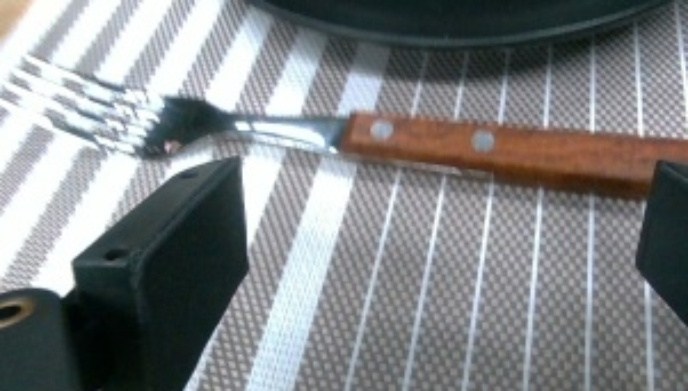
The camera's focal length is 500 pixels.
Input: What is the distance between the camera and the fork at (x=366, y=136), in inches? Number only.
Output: 5.5
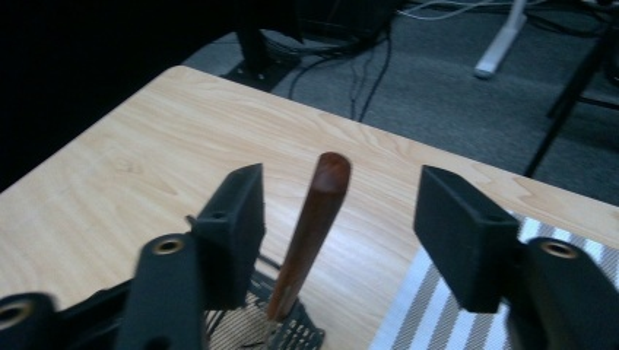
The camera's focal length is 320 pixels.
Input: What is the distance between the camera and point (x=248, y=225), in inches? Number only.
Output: 3.2
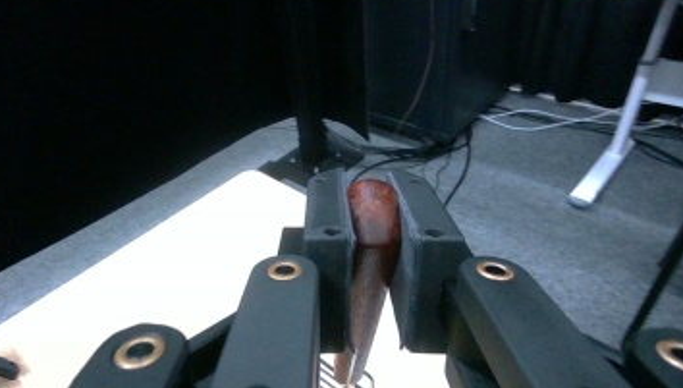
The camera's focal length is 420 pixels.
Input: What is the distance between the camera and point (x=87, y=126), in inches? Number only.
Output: 44.1
